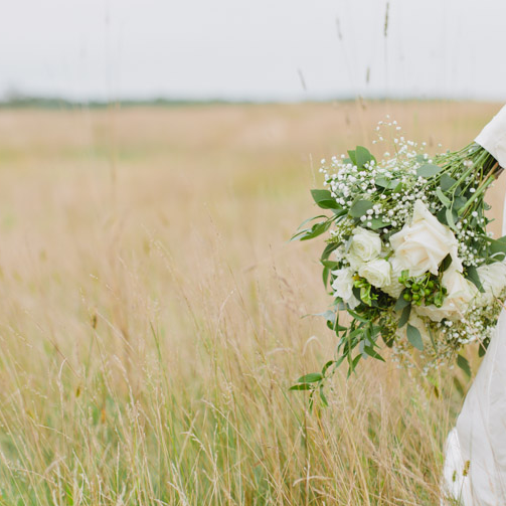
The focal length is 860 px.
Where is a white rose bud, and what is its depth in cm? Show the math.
Position in the image: (423, 242)
Edges: (412, 277), (432, 214)
Size in pixels = √((432 − 412)² + (277 − 214)²) = 66 px
Actual size ≈ 6.1 cm
Depth = focal length × actual size ÷ size in pixels = 860 × 6.1 ÷ 66 = 79.5 cm
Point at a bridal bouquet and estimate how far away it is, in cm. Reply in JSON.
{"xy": [425, 232], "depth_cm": 79.8}
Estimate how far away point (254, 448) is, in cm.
101.9
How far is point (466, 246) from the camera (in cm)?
83.5
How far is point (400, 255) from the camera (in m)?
0.809
